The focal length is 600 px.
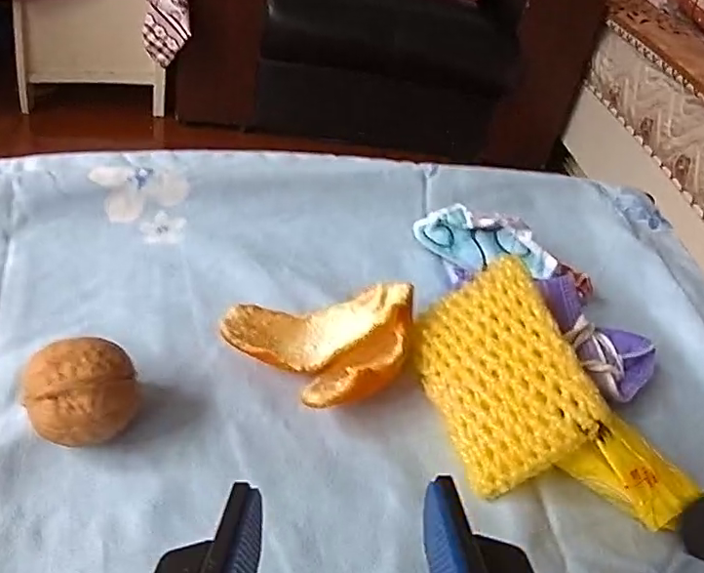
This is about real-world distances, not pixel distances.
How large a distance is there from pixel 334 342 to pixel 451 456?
0.199 ft

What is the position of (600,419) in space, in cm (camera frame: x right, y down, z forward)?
(8.3, 4.3, 18.4)

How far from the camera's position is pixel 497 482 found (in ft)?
0.636

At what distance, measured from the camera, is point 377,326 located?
0.733 ft

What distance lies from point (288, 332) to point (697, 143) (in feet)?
3.192

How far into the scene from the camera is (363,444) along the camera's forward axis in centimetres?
20.7

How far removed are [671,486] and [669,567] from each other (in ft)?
0.112

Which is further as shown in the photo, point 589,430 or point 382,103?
point 382,103

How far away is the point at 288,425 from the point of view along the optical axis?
8.16 inches

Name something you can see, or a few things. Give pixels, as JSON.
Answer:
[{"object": "yellow foam net", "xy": [501, 380]}]

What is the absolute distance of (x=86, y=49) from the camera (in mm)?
1249

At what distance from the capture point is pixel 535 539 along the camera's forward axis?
0.189m

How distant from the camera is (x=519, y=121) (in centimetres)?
135.5

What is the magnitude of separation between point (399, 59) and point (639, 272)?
1.034 m

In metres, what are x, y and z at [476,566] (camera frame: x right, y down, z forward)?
(0.020, 0.044, 0.086)

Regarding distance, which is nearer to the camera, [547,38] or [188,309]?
[188,309]

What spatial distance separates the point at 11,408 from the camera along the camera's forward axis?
0.186 meters

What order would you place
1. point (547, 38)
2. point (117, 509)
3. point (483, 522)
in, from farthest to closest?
point (547, 38) > point (483, 522) > point (117, 509)
